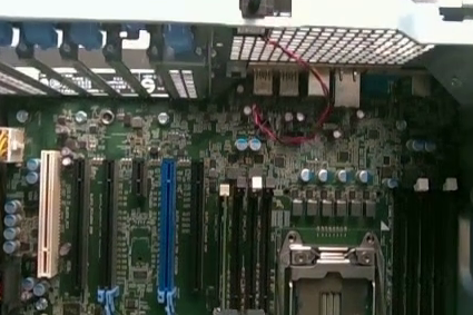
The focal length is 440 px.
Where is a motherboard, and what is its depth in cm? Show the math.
Pixel: (165, 224)
Edges: (6, 252), (395, 225)
Size in the image = sqrt((395 - 6)**2 + (252 - 225)**2) = 390 px
True size ~ 27.5 cm
Depth = focal length * true size / size in the image = 440 * 27.5 / 390 = 31.0 cm
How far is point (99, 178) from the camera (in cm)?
31.2
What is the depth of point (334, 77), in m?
0.288
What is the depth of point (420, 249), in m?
0.313
